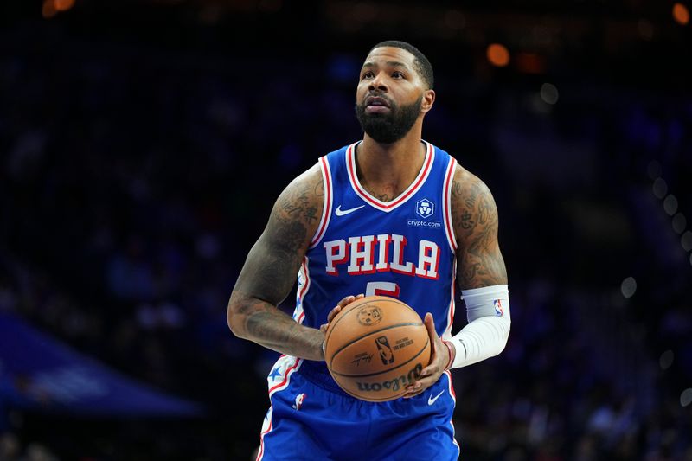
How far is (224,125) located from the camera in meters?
16.8

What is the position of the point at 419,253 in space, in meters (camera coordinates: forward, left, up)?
(4.75, -0.34, -0.11)

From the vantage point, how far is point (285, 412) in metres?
4.73

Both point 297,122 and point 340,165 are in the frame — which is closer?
point 340,165

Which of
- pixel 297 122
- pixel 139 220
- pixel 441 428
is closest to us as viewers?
pixel 441 428

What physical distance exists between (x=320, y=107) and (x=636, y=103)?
5225 mm

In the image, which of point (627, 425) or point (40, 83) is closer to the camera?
point (627, 425)

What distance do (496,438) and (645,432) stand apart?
1798 millimetres

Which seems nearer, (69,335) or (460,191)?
(460,191)

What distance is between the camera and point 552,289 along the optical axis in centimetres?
1611

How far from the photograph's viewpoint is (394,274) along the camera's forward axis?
15.5 ft

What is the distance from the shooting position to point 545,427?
1326 cm

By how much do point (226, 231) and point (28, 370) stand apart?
15.6 feet

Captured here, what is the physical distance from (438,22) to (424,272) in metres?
14.0

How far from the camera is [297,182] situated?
4.84 m

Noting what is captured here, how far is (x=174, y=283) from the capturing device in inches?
545

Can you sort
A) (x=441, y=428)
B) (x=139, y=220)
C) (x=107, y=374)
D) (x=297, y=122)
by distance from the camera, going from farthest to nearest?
(x=297, y=122)
(x=139, y=220)
(x=107, y=374)
(x=441, y=428)

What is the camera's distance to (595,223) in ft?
61.5

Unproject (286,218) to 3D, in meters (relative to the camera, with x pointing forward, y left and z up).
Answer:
(4.71, 0.27, 0.06)

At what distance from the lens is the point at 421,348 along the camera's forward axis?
4.15 metres

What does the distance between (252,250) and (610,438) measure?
9130mm

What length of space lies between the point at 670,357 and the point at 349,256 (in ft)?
36.2

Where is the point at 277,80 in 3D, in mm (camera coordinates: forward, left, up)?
(17125, 1148, 2499)
